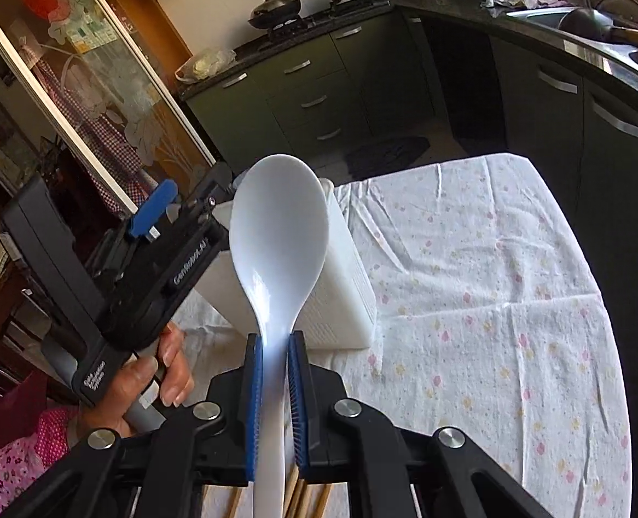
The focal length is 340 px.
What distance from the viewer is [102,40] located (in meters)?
1.084

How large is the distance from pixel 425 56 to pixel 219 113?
1165mm

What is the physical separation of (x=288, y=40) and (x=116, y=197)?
1.172m

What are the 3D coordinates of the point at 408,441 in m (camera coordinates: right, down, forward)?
(0.024, 0.045, 0.074)

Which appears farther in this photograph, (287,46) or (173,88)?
(173,88)

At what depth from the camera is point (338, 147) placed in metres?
1.950

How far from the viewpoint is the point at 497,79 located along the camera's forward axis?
2.651 ft

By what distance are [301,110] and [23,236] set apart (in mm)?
1848

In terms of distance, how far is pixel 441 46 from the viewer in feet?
3.658

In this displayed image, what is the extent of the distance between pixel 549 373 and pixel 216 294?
0.303m

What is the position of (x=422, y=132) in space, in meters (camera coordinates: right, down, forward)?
(0.640, -0.756, 1.874)

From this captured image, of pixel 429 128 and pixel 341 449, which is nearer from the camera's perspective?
pixel 341 449

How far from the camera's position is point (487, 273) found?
1.058ft

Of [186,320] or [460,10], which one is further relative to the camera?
[460,10]

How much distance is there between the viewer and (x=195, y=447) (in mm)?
64

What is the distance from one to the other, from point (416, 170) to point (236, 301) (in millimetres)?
336

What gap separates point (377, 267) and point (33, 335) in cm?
300.9

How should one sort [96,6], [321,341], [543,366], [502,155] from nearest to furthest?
[543,366], [321,341], [502,155], [96,6]

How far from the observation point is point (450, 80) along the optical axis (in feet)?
4.089

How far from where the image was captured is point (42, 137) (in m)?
1.932

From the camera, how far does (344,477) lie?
6.9 cm

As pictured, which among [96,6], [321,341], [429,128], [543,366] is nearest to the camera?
[543,366]

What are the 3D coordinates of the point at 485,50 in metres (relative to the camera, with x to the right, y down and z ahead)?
(0.523, -0.614, 0.780)
